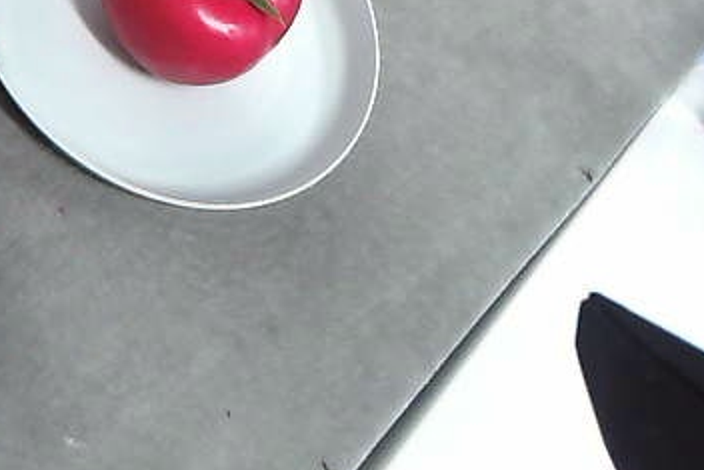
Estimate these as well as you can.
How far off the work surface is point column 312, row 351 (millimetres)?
0
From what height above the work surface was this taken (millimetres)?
322
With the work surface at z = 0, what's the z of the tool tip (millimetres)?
211
